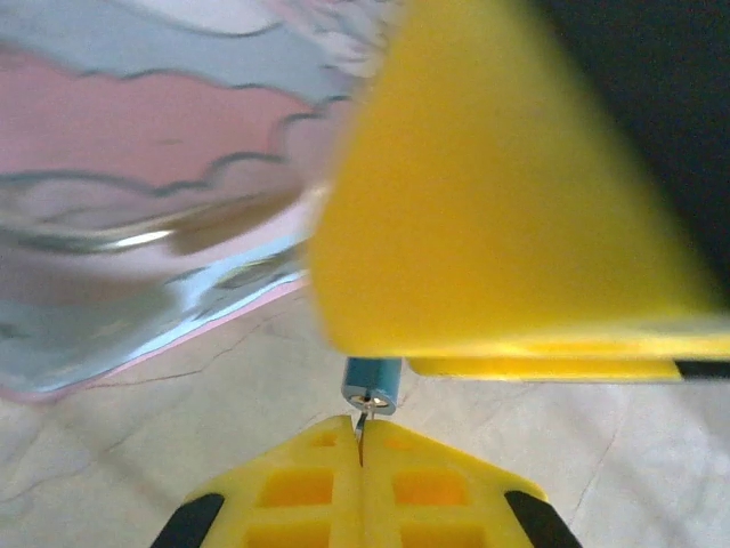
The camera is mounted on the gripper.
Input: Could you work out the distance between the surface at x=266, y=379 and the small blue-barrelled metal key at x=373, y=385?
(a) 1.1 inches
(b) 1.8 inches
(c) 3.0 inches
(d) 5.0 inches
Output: (b)
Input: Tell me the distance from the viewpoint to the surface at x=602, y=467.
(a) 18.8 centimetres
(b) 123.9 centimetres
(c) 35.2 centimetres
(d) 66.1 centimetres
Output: (a)
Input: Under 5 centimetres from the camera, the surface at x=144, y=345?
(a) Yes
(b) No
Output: (b)
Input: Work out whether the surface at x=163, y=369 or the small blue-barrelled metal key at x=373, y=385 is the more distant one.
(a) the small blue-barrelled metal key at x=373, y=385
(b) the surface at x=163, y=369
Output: (b)
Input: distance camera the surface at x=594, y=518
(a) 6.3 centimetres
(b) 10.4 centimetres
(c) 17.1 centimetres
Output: (c)
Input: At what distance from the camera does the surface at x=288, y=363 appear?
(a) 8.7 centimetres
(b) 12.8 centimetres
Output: (b)
